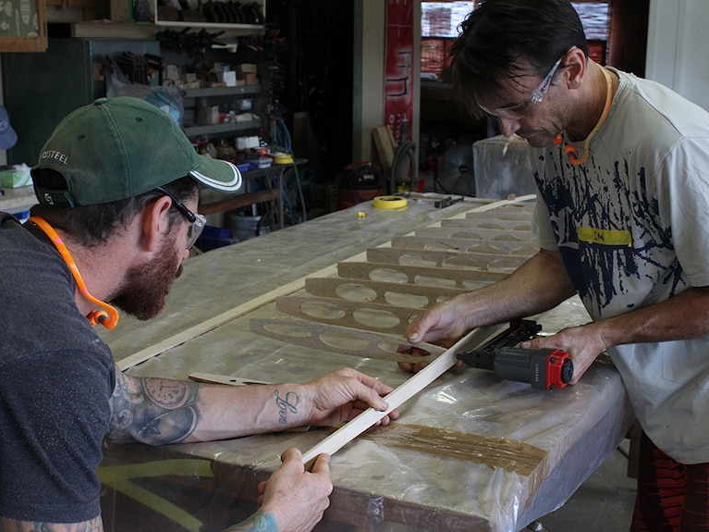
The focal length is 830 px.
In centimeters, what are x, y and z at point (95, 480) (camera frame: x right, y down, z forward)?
(-44, 36, 140)

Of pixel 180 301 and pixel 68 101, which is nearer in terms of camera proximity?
pixel 180 301

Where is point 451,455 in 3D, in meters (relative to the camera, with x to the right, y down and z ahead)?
(0.21, 0.42, 1.83)

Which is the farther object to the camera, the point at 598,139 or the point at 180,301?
the point at 180,301

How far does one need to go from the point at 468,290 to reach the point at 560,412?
0.95 m

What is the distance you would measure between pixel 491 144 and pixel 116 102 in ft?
13.9

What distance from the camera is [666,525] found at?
7.98ft

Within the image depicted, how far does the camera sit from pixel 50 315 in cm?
138

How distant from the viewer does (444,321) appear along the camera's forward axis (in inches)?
97.3

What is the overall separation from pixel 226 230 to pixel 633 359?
4.55m

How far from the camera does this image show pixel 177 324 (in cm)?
284

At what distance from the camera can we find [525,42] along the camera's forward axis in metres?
1.94

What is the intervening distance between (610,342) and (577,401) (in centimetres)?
17

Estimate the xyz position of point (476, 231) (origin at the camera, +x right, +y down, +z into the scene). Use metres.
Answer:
(0.55, -0.15, 3.74)

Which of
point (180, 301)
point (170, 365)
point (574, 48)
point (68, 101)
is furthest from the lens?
point (68, 101)

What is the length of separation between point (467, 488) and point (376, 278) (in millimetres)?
1700

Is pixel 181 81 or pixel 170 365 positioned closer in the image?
pixel 170 365

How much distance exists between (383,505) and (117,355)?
1.21 meters

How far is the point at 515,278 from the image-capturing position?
2592mm

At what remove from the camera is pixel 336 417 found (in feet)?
6.66

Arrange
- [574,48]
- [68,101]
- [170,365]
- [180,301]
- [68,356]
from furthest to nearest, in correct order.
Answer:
[68,101] > [180,301] > [170,365] > [574,48] > [68,356]

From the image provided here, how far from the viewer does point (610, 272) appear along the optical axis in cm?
217

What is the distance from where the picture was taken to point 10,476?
4.34ft
